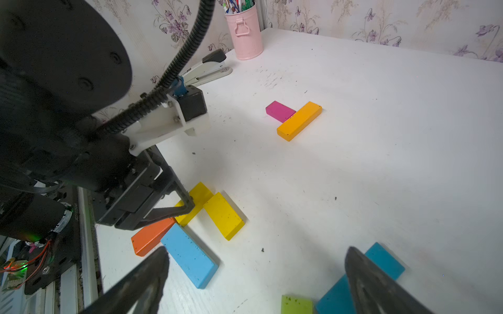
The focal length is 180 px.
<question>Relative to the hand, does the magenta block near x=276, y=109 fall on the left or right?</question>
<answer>right</answer>
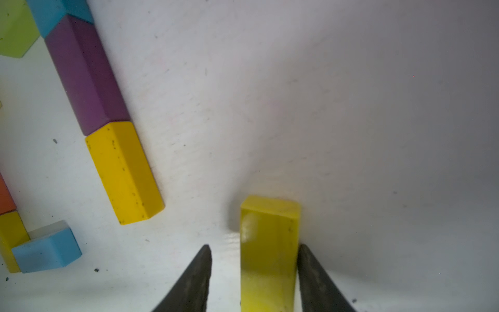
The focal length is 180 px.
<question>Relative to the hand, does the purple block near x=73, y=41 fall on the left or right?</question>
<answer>left</answer>
